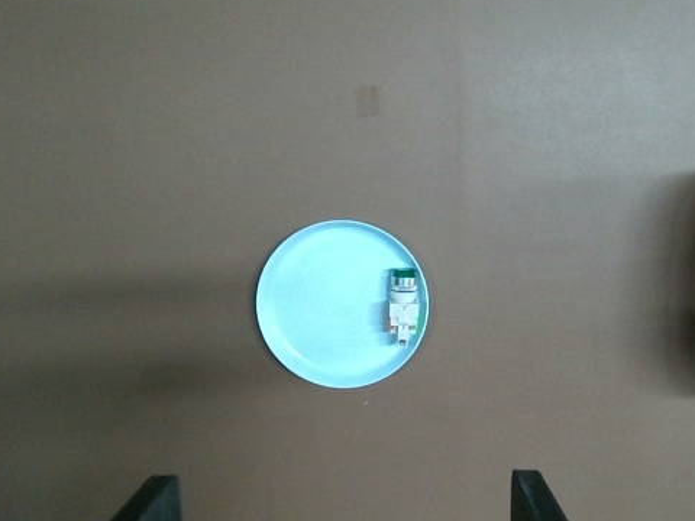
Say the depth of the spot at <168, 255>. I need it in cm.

Roughly 62.3 centimeters

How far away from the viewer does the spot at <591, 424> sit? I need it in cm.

Roughly 62.2 centimeters

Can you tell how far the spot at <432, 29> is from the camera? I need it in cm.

Roughly 57.0 centimeters

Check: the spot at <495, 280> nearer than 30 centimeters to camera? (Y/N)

N

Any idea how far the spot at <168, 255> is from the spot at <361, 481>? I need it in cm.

Roughly 33.8 centimeters

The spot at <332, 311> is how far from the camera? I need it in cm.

Roughly 61.8 centimeters

